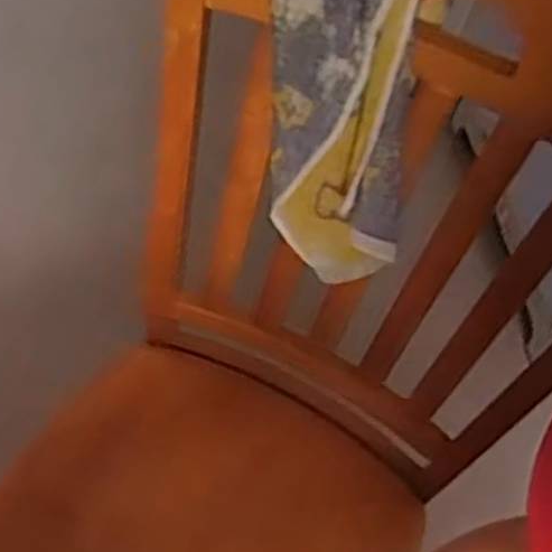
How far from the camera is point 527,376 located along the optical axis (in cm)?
71.3

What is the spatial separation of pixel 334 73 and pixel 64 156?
42.54 inches

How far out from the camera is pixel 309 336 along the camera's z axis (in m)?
0.867

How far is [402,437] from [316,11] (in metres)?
0.435

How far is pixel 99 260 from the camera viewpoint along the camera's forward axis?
1687mm

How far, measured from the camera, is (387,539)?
918 millimetres

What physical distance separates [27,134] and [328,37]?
1094 mm

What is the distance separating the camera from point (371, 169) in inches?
25.87

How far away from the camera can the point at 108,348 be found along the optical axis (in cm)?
171.7

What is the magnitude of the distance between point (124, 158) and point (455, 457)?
0.994 m

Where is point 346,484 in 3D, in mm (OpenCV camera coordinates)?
(77, 228, 933)

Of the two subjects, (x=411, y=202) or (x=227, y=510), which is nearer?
(x=411, y=202)

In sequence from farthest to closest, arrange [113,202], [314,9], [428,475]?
[113,202] → [428,475] → [314,9]

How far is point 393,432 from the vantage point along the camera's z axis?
0.872 metres

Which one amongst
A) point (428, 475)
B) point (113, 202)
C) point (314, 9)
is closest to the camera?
point (314, 9)

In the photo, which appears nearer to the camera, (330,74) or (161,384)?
(330,74)

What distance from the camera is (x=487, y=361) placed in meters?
0.759

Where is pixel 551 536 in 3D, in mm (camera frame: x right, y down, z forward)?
(106, 102, 337)

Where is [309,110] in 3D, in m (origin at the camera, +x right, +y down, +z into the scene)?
(0.021, -0.116, 0.660)

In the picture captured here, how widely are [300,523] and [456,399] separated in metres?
0.234

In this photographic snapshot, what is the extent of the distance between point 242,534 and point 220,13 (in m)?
0.529

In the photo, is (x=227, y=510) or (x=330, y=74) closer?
(x=330, y=74)

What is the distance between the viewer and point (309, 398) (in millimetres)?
914
